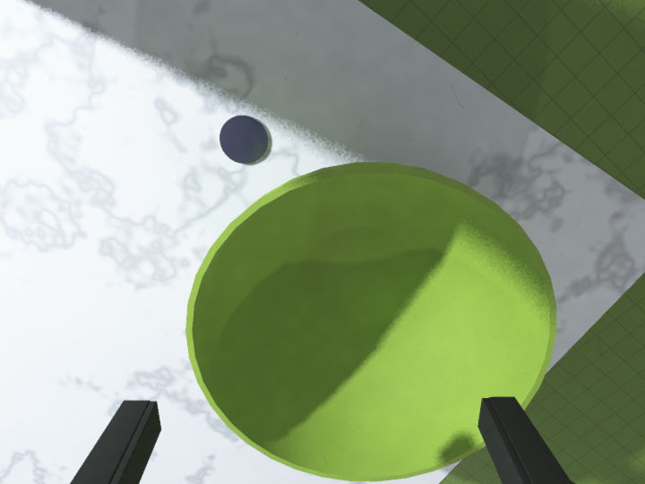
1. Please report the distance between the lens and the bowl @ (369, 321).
~28.7 centimeters
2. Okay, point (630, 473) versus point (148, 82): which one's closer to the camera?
point (148, 82)
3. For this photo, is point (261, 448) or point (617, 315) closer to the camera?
point (261, 448)
